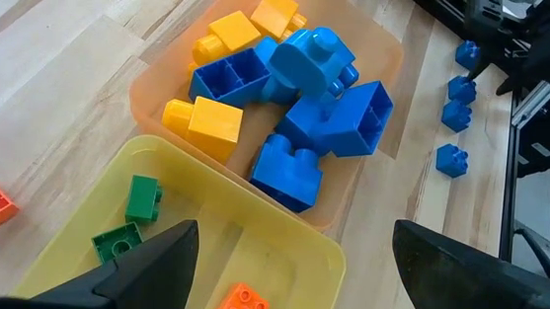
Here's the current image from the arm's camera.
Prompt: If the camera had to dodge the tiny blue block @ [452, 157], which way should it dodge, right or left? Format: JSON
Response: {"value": "left"}

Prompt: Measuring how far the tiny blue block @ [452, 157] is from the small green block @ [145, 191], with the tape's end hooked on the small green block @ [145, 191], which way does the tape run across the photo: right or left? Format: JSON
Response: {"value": "right"}

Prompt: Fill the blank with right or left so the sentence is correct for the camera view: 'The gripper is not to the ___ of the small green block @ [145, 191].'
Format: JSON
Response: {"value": "left"}

